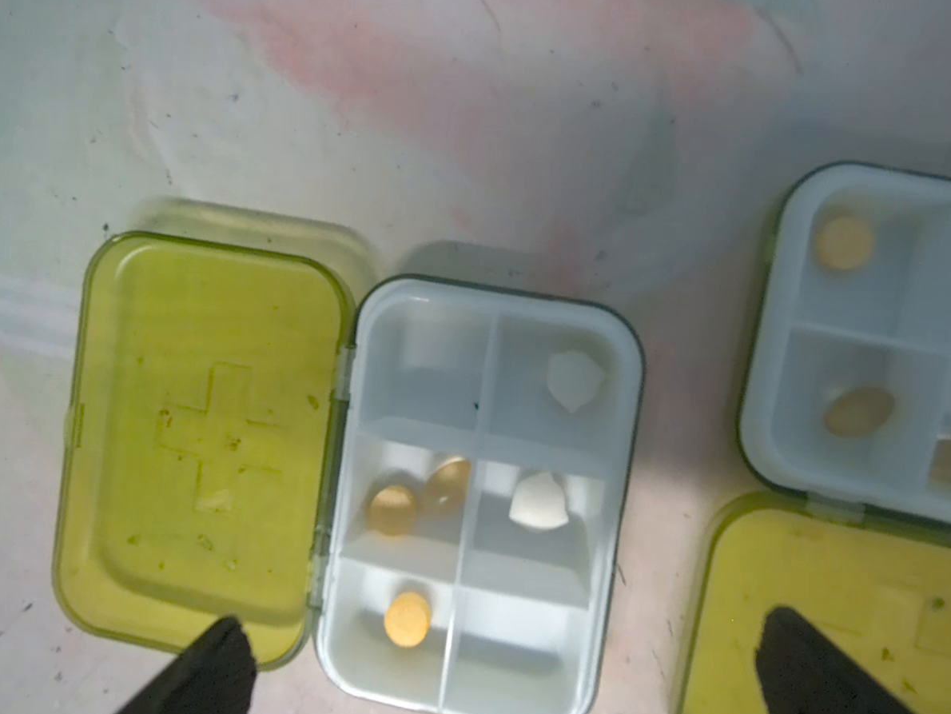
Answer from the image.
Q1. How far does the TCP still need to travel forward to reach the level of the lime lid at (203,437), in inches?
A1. 2 in

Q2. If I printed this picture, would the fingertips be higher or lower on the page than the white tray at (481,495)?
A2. lower

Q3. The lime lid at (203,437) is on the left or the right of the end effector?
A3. left

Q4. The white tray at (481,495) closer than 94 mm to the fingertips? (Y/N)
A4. Y

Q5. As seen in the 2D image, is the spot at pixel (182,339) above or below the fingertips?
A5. above

